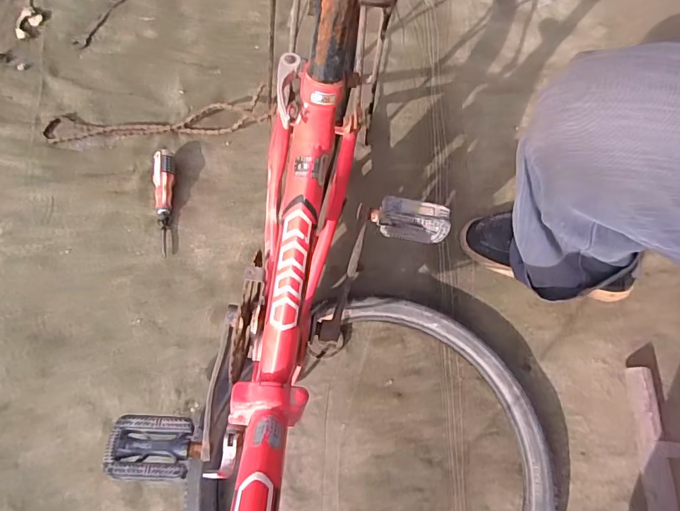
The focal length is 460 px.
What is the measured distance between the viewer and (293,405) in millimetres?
413

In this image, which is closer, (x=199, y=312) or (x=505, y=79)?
(x=199, y=312)

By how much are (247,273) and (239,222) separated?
267 mm

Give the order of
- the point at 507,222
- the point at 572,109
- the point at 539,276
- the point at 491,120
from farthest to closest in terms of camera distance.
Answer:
1. the point at 491,120
2. the point at 507,222
3. the point at 539,276
4. the point at 572,109

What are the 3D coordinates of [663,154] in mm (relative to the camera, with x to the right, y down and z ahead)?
(221, -69, 311)

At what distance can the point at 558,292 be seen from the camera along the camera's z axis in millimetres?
640

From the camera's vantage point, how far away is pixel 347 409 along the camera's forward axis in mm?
646

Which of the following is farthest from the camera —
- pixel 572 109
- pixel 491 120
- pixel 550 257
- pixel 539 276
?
pixel 491 120

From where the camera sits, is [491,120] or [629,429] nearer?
[629,429]

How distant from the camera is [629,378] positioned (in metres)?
0.661

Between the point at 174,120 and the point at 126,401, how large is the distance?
18.91 inches

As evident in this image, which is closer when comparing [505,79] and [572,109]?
[572,109]

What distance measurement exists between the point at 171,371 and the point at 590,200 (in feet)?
1.851

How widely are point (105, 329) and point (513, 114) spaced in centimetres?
78.8

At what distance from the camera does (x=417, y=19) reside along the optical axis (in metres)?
0.960

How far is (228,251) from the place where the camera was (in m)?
0.729

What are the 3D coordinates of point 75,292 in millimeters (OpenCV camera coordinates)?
(-398, 56, 686)

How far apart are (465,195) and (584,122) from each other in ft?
1.497

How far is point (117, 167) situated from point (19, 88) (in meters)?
0.266

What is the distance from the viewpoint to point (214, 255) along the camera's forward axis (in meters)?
0.725

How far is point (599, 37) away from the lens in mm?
928

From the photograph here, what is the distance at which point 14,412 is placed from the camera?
0.618m

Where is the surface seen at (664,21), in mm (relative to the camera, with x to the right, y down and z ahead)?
(680, -489, 953)
